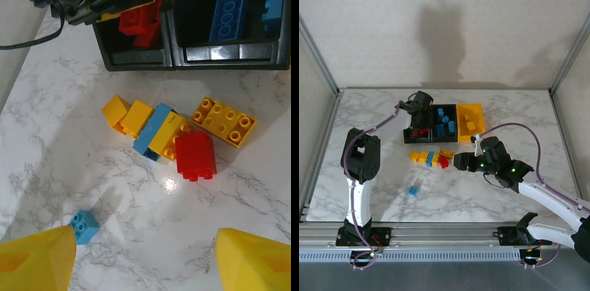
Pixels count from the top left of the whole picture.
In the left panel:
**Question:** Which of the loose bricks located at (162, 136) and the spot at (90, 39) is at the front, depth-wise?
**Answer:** loose bricks located at (162, 136)

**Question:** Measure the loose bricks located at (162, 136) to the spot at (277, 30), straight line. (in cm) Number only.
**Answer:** 15.8

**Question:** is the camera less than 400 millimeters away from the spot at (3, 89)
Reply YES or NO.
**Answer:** NO.

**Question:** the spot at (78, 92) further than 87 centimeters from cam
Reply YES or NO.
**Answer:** NO.

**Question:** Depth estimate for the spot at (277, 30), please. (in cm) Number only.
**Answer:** 24.2

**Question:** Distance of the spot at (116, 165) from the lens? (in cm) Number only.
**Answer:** 33.0

